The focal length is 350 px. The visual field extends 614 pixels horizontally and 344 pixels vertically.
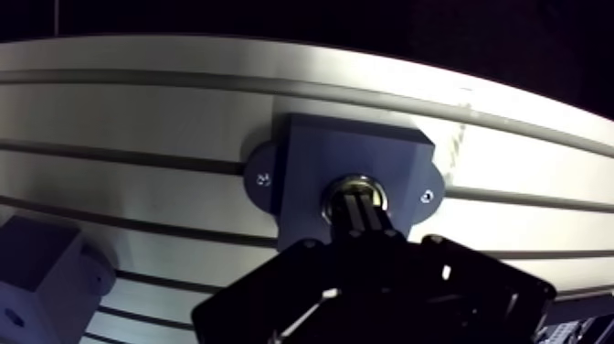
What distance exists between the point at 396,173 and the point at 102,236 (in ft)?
0.67

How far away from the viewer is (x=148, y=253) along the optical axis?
0.756 ft

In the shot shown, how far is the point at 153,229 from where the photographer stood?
0.23 meters

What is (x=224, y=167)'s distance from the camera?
0.21 meters

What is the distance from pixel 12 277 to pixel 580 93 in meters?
0.40

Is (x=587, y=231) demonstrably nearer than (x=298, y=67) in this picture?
No

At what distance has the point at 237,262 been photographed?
232mm

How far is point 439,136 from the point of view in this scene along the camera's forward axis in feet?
0.63

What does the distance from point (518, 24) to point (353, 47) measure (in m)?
0.11

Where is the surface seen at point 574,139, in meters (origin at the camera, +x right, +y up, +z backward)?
(0.207, 0.027, -0.197)

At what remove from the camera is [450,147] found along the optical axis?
0.640 feet

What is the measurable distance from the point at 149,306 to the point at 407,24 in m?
0.27

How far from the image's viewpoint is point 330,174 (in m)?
0.18

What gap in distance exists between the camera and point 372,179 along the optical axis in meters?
0.18

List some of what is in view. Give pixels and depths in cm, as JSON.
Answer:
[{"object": "dark blue housing", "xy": [301, 169], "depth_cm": 17.6}, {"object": "shiny metal bearing", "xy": [356, 186], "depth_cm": 17.5}]

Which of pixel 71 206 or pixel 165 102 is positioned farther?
pixel 71 206

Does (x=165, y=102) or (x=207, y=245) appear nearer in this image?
(x=165, y=102)

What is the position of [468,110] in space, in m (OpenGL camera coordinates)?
(0.105, 0.039, -0.189)
